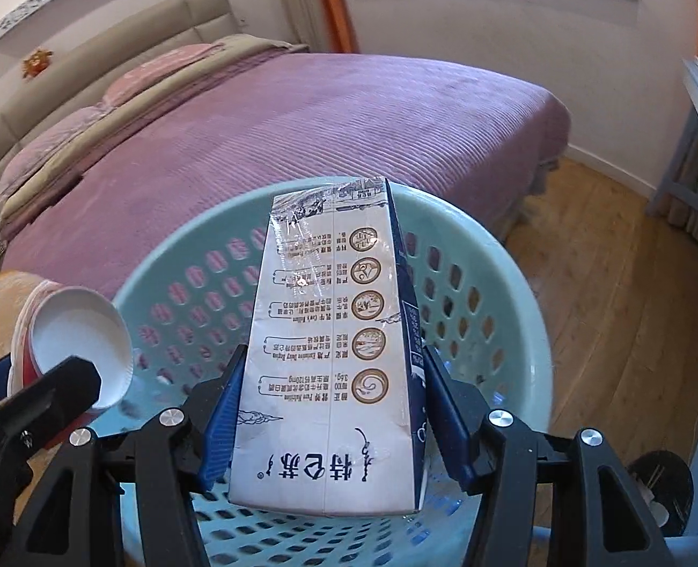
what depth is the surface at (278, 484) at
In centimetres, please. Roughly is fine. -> 8cm.
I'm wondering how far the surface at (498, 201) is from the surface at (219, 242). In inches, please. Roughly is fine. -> 26in.
